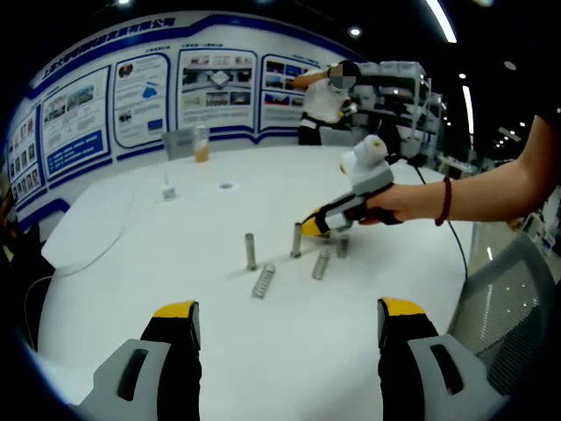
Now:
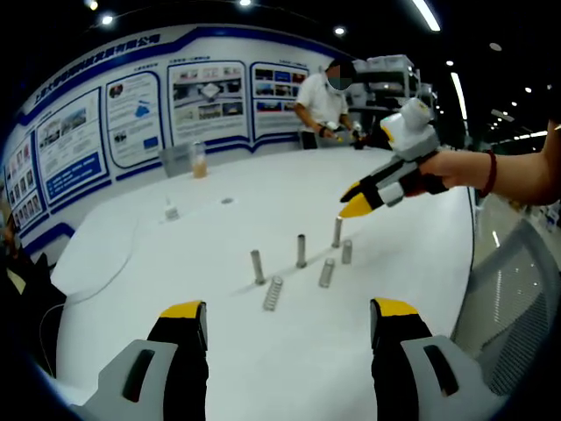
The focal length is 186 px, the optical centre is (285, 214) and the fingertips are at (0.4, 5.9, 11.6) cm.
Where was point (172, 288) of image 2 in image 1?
[162, 269]
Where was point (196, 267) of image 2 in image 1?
[188, 249]
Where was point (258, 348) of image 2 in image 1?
[245, 337]
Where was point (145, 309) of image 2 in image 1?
[133, 287]
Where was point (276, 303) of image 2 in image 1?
[266, 290]
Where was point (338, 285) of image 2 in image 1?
[333, 278]
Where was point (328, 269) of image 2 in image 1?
[322, 261]
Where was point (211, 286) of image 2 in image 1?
[202, 270]
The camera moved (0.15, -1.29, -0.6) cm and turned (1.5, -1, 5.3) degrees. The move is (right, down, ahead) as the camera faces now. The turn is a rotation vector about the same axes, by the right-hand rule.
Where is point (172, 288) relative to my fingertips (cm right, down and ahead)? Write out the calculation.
Match in image 1: (162, 269)
Lens distortion: too large to triangulate
Depth ≈ 24.4 cm
Right of the camera ≈ -18.3 cm
Down from the camera ≈ 12.0 cm
Offset = (right, down, depth) − fingertips = (-18.3, 12.0, 24.4) − (0.4, 5.9, 11.6) = (-18.7, 6.1, 12.8) cm
Between the fingers? no
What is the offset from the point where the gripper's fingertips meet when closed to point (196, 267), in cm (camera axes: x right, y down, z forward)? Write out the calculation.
Match in image 1: (188, 249)
Lens distortion: too large to triangulate
Depth ≈ 29.0 cm
Right of the camera ≈ -15.4 cm
Down from the camera ≈ 9.3 cm
Offset = (right, down, depth) − fingertips = (-15.4, 9.3, 29.0) − (0.4, 5.9, 11.6) = (-15.8, 3.4, 17.4) cm
Between the fingers? no
